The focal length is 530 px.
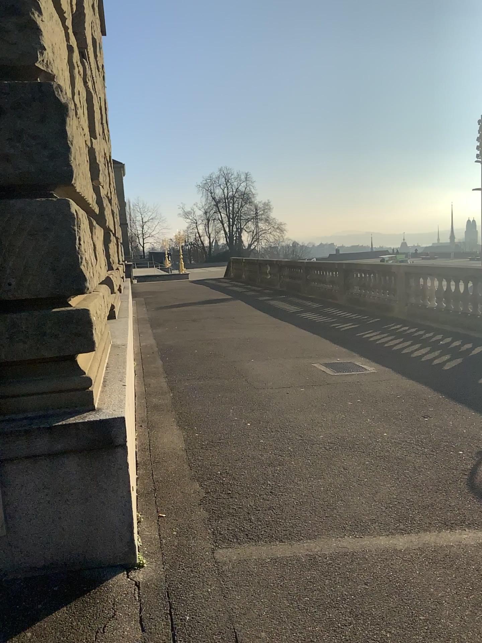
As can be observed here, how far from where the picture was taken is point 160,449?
3.98 metres

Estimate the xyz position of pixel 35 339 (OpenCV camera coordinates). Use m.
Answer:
(-0.94, 0.11, 2.44)

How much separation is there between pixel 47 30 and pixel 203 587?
2552 mm

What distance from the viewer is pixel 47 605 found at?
7.33 ft

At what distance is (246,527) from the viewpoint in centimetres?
285

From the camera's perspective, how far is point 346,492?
3.23m

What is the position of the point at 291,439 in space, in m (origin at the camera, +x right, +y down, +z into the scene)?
(0.39, 0.94, 4.01)

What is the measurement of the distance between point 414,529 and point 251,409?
79.6 inches

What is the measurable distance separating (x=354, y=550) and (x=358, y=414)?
1.91m

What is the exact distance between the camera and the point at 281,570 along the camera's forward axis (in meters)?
2.49

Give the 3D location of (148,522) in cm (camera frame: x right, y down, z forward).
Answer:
(-53, 120, 307)

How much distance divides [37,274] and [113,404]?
2.40ft

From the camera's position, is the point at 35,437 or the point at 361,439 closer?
the point at 35,437

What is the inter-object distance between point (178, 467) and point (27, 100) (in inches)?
96.2

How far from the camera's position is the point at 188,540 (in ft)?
9.05

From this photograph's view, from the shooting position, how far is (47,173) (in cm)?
238

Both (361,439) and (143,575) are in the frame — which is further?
(361,439)

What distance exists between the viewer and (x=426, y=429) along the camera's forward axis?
164 inches

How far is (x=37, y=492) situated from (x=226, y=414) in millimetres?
2274

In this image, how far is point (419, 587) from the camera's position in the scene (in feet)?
7.68
